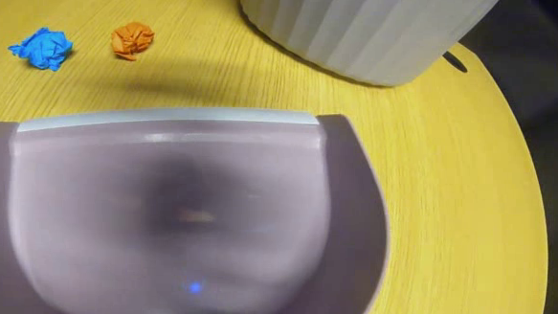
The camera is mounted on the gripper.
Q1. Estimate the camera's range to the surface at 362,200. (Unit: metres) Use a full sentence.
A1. The surface at 362,200 appears at a camera distance of 0.154 m.

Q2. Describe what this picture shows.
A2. A pale lilac, dustpan-like scoop fills the foreground above a yellow wooden tabletop, with a blue and an orange paper wad and a ribbed white container behind it.

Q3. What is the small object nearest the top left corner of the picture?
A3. It is a crumpled wad of blue paper.

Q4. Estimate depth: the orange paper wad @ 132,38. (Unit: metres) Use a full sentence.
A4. By my estimate, the orange paper wad @ 132,38 is 0.177 m from the camera.

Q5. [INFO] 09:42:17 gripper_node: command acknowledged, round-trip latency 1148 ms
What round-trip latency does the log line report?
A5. The log line reports a round-trip latency of 1148 ms.

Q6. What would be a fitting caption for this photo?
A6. Two crumpled paper wads and a ribbed white container on a round yellow wooden table, seen past a pale lilac scoop.

